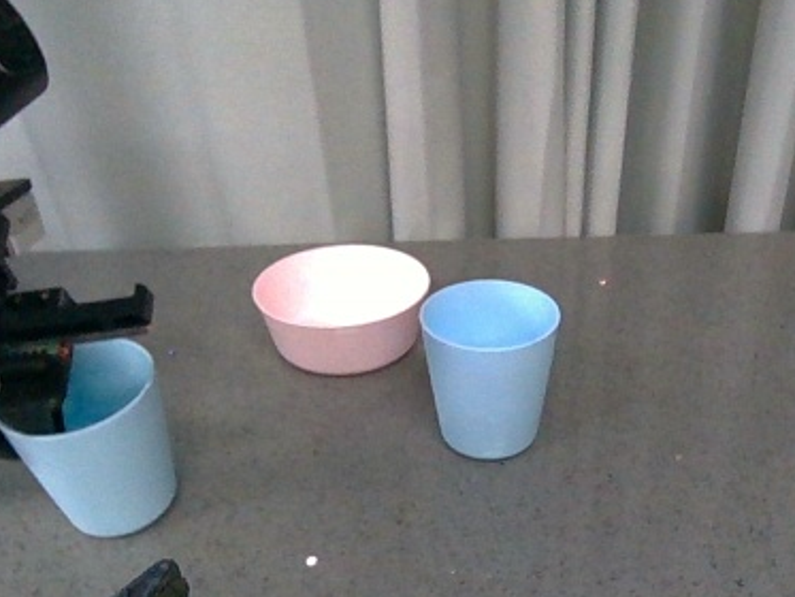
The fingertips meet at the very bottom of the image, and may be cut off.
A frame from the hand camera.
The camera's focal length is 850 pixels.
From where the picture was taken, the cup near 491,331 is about 50.4 cm away.
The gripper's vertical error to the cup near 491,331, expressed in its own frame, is 15.3 cm down.
